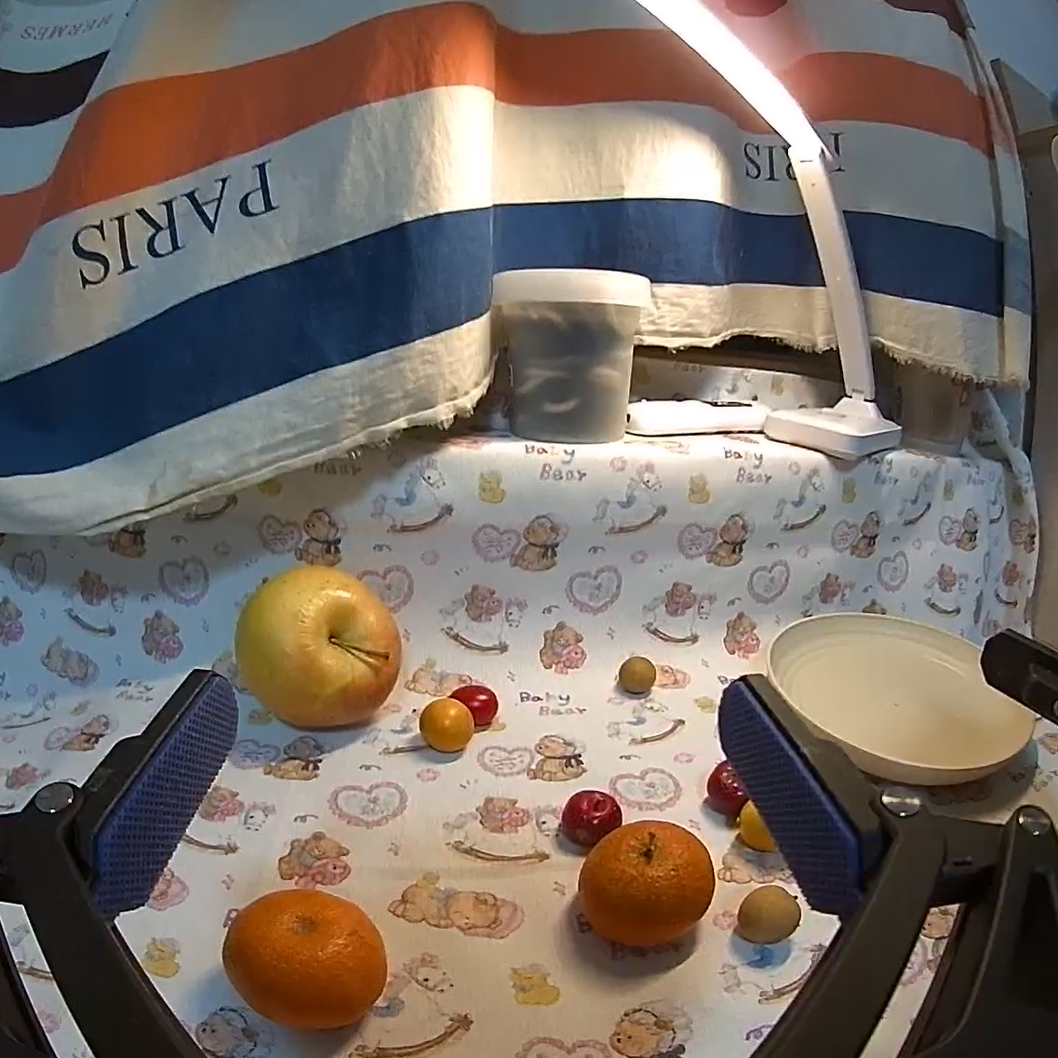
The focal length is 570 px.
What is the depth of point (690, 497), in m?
0.35
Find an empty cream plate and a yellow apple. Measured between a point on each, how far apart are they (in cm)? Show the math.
Empty cream plate: at (899, 708), depth ≈ 27.1 cm
Yellow apple: at (317, 648), depth ≈ 26.8 cm
Gap in the image plane ≈ 35.0 cm
Depth gap = 27.1 - 26.8 = 0.3 cm
Distance = √(gap in the image plane² + depth gap²) = √(35.0² + 0.3²) = 35.0 cm
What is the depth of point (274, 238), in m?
0.27
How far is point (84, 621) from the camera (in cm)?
32.3
